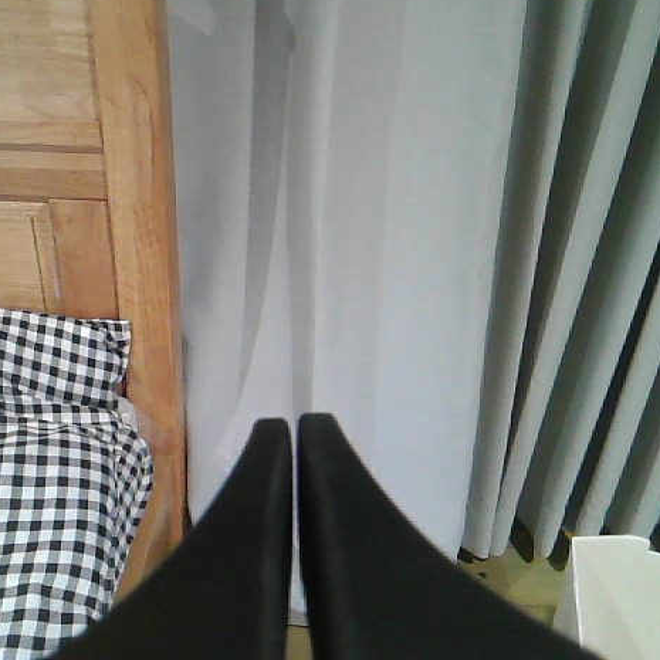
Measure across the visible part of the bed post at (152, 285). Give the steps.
Physical span ≈ 7.0 cm
Edge pixels: (116, 287), (177, 284)
Span in pixels = sqrt((177 - 116)^2 + (287 - 284)^2) = 61 px
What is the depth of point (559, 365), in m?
1.122
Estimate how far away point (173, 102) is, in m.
0.834
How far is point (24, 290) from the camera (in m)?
0.817
